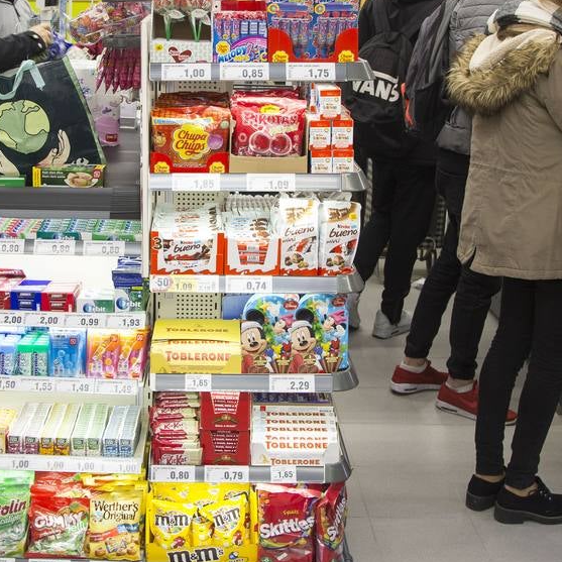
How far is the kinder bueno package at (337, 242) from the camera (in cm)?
266.2
